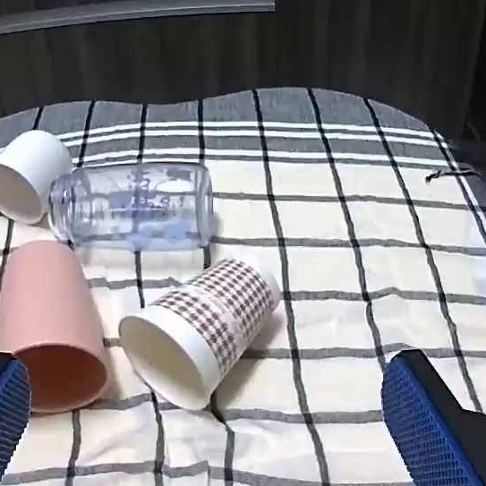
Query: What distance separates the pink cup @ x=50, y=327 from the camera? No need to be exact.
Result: 12 in
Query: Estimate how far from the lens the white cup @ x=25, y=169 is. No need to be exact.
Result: 18 in
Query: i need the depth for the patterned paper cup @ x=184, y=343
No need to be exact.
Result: 12 in
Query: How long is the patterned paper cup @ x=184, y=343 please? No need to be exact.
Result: 4 in
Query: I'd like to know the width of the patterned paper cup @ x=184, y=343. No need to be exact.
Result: 2 in
